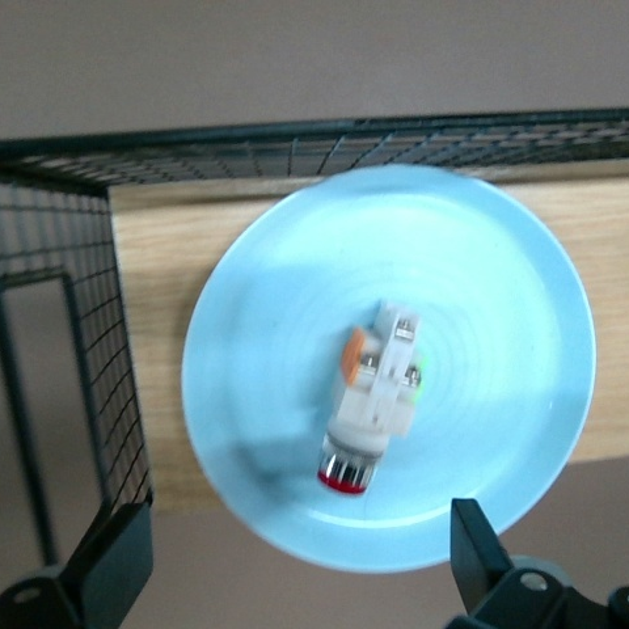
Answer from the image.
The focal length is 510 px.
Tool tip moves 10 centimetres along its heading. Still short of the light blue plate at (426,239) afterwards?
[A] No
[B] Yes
A
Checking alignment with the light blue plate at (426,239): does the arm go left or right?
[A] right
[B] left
A
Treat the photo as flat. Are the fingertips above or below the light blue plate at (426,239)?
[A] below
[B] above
A
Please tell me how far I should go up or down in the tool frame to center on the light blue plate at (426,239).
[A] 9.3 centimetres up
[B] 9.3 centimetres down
A
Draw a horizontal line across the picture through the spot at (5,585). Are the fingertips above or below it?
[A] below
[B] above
B
